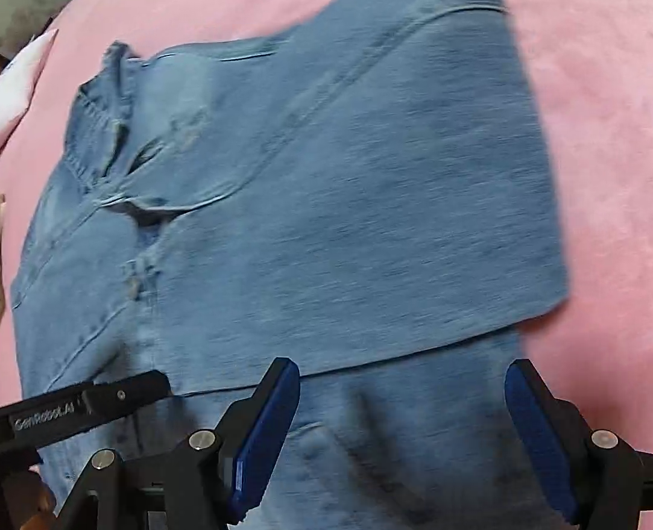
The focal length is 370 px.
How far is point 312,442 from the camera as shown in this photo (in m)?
0.170

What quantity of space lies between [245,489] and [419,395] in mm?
104

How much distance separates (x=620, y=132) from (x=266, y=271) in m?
0.207

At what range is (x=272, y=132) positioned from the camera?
0.202m

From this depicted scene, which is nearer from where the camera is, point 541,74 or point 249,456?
point 249,456

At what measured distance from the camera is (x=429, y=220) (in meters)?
0.159

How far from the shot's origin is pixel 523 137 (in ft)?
0.489

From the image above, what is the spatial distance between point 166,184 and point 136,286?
0.246 feet

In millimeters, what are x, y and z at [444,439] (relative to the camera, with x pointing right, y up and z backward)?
(51, -80, -148)

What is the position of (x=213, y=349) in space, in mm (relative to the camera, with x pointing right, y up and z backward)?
(-67, -48, -205)

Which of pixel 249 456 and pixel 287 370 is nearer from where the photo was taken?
pixel 249 456

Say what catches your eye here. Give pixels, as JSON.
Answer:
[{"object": "white pillow", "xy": [7, 102]}]

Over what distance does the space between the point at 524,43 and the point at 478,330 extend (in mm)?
176

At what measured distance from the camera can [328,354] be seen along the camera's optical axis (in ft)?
0.567

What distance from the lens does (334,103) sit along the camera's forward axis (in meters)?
0.183

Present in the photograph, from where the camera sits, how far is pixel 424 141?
162 mm

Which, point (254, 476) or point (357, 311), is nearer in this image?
point (254, 476)

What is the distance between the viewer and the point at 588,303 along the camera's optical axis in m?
0.138
